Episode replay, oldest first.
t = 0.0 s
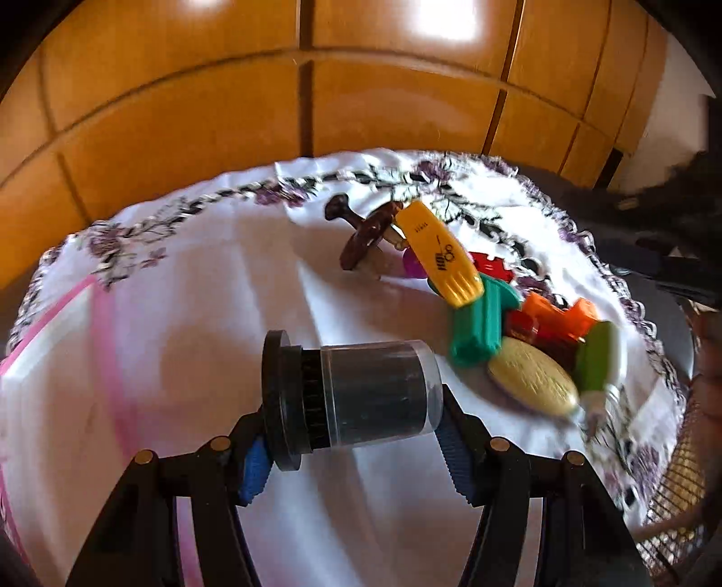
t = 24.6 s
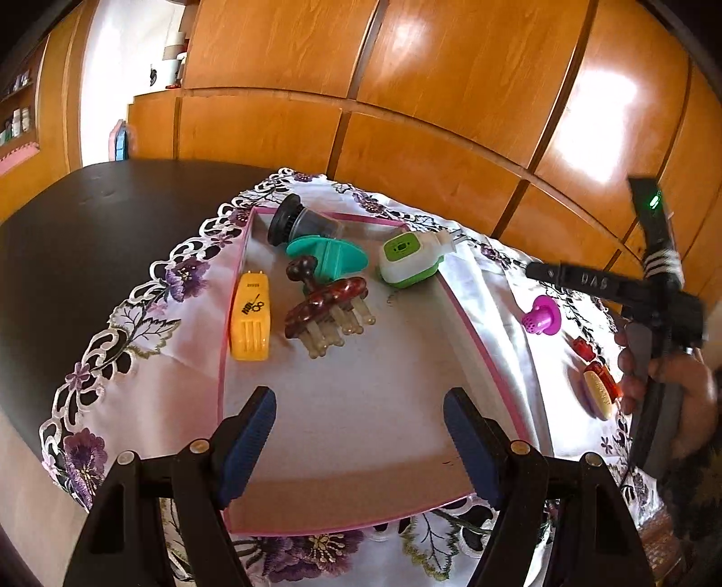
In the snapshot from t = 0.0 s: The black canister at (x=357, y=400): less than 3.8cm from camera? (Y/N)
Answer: N.
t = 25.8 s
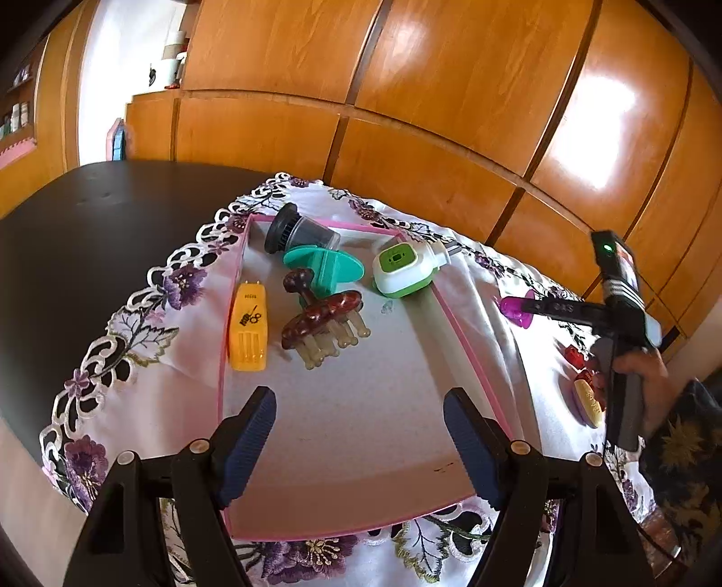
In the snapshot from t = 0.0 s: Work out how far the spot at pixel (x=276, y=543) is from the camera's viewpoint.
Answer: 10.0cm.
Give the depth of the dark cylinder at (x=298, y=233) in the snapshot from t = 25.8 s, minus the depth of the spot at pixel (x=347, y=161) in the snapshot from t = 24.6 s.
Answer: -23.1cm.
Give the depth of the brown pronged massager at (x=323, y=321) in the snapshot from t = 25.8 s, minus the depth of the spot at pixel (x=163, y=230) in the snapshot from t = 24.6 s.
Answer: -9.5cm.
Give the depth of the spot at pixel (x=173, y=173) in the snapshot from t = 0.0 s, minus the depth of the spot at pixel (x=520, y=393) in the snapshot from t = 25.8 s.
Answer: 4.8cm.
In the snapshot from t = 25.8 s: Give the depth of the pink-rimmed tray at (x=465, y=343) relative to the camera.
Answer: 23.0cm.
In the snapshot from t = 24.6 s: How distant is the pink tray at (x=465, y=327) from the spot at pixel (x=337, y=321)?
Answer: 11.8cm.
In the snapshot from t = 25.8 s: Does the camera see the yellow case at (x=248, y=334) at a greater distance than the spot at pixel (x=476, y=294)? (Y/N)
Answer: N.
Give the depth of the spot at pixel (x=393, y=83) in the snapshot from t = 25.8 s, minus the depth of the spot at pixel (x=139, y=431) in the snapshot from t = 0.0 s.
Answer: 24.8cm.
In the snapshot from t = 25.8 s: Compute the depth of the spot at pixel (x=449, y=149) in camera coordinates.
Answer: 44.4cm.
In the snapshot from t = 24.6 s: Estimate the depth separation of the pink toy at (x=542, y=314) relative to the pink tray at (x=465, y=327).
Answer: 7.2cm.
